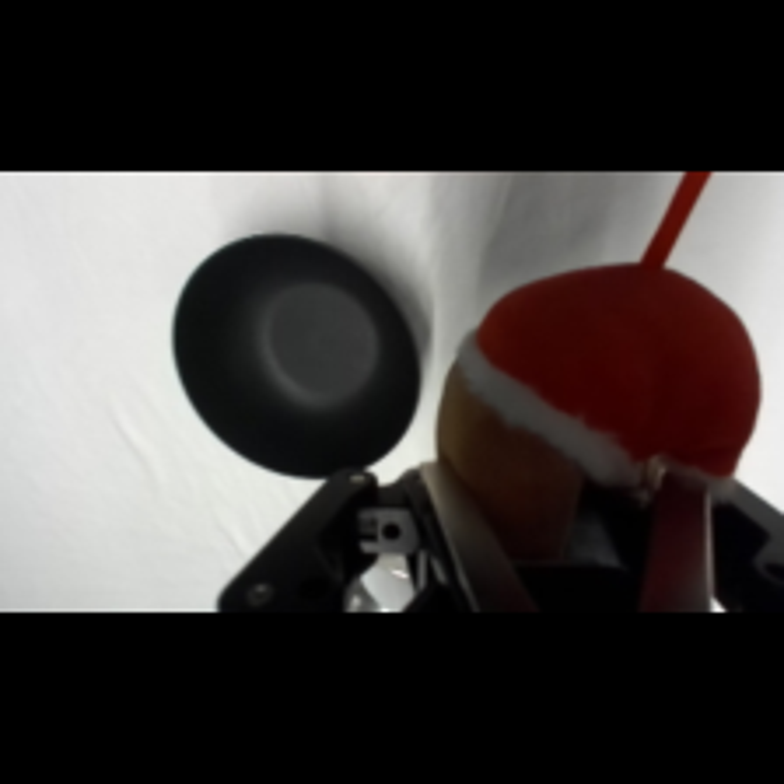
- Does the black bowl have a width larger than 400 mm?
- no
